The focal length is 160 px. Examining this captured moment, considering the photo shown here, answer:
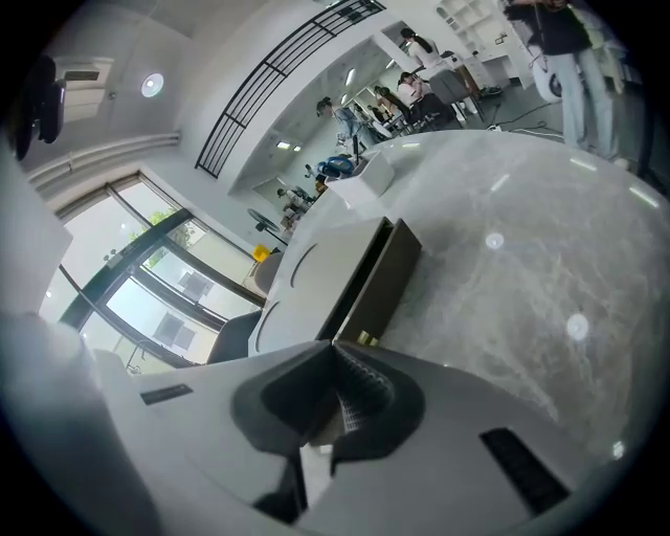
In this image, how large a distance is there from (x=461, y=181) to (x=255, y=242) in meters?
3.84

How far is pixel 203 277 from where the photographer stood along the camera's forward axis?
225.1 cm

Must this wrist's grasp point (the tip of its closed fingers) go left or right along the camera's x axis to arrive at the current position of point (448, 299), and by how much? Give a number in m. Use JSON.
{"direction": "right", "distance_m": 0.103}

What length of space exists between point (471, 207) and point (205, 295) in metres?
3.11

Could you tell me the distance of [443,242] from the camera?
0.458 feet

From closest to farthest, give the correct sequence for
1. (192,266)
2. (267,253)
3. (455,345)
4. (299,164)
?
(455,345) < (192,266) < (267,253) < (299,164)

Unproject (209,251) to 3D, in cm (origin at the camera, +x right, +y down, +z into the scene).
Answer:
(-255.7, -22.7, 265.4)

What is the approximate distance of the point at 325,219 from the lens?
0.52m

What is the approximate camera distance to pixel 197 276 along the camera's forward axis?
2.16 meters

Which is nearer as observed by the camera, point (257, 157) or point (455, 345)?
point (455, 345)

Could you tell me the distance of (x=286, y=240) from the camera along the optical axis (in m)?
4.09

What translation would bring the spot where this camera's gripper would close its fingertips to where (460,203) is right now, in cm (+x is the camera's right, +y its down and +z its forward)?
(14.6, -12.0, 3.5)

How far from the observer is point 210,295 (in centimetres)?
219.2

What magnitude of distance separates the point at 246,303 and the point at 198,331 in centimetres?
99.7

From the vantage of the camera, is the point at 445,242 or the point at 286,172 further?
the point at 286,172

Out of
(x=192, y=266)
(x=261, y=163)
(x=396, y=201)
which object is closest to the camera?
(x=396, y=201)

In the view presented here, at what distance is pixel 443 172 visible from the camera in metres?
0.19

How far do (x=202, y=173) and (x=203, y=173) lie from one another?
1.25 inches

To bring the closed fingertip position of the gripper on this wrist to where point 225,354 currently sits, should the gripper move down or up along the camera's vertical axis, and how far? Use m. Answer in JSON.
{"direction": "down", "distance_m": 0.230}

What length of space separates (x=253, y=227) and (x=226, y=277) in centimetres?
159.1

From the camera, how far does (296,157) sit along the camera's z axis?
20.003 ft

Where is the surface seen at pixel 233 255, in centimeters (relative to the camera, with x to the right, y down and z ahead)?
(-223.6, -15.4, 306.3)

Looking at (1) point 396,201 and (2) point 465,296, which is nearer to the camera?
(2) point 465,296

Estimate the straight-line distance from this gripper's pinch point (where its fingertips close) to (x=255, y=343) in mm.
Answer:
179

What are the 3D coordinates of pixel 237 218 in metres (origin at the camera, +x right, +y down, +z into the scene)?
(-2.415, -1.095, 3.363)

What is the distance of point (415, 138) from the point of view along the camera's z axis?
32.8cm

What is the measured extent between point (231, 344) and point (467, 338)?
574mm
